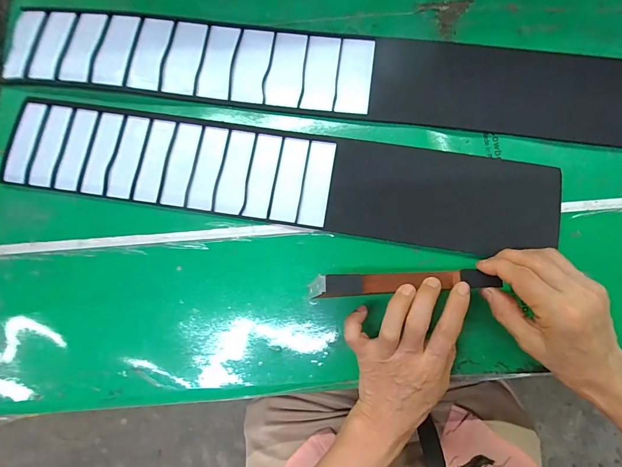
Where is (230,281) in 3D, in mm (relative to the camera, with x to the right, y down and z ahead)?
(-77, 47, 354)

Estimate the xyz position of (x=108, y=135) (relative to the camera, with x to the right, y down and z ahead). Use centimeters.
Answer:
(-21.1, -10.3, 39.4)

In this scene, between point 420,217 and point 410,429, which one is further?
point 420,217

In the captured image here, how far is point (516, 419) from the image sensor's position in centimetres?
40.7

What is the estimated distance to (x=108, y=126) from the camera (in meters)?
0.396

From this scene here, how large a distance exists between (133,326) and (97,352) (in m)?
0.041

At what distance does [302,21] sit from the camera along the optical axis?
39.9 cm

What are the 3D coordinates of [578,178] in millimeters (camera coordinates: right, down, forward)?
(269, -56, 330)

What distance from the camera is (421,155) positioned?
1.154 feet

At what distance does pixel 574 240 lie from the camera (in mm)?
321

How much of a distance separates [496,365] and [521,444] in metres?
0.172

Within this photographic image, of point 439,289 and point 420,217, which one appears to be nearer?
point 439,289

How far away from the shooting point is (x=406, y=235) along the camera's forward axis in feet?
1.133

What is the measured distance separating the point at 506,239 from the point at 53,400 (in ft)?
1.496

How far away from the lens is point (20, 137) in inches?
15.96

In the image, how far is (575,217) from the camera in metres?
0.326

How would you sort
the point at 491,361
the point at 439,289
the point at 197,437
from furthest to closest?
the point at 197,437
the point at 491,361
the point at 439,289

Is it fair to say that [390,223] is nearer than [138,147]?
Yes

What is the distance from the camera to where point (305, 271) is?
34.7cm

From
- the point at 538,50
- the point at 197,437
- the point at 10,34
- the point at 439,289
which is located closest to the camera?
the point at 439,289

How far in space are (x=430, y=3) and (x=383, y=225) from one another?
259mm

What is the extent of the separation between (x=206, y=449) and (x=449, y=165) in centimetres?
97.4

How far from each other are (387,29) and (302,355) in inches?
13.98
